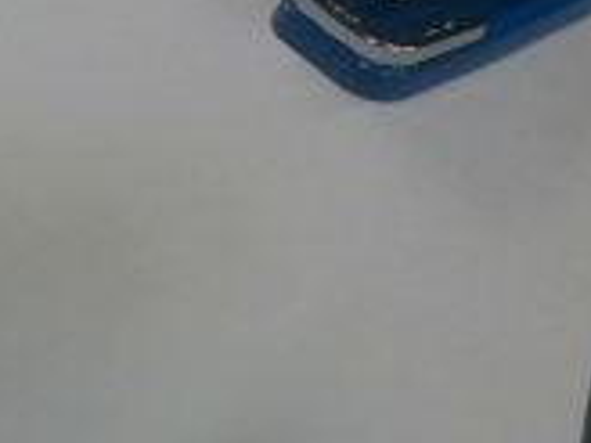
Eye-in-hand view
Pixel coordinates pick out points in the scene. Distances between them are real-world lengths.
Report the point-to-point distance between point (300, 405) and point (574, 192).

119 millimetres.

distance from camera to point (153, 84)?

240 millimetres.

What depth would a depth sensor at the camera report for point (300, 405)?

169 millimetres.

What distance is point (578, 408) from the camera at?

186 millimetres.

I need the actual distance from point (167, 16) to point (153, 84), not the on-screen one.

40 millimetres.

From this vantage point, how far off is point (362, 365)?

181 millimetres.

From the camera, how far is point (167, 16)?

269 millimetres.

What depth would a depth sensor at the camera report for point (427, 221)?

221 millimetres.

